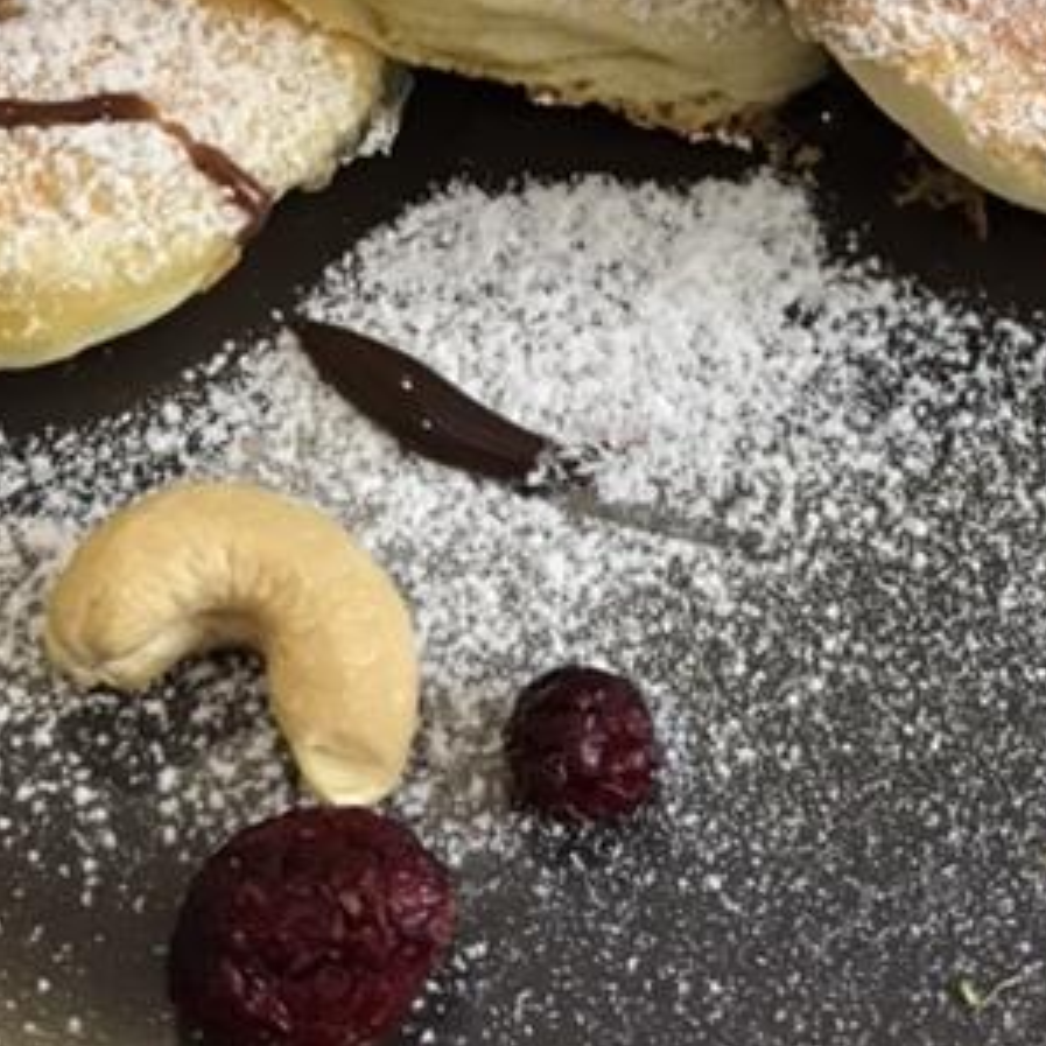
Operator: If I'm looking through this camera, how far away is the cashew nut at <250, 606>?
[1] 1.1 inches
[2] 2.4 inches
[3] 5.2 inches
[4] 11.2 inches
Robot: 4
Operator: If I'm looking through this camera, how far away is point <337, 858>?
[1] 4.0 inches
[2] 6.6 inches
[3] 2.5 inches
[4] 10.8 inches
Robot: 4
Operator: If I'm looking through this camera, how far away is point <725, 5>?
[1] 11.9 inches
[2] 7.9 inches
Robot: 1
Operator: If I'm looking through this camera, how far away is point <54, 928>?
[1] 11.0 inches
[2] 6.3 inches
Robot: 1
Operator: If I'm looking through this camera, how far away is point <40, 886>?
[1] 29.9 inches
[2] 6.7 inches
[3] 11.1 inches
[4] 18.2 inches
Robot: 3
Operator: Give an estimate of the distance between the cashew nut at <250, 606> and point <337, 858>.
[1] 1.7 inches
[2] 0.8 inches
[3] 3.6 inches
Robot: 2
